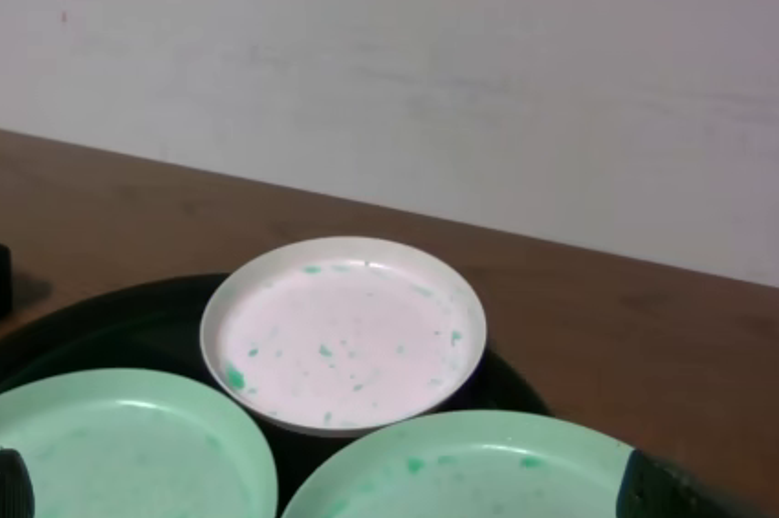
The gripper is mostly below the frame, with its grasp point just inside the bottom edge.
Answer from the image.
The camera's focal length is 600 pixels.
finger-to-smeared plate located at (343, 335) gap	30.7 cm
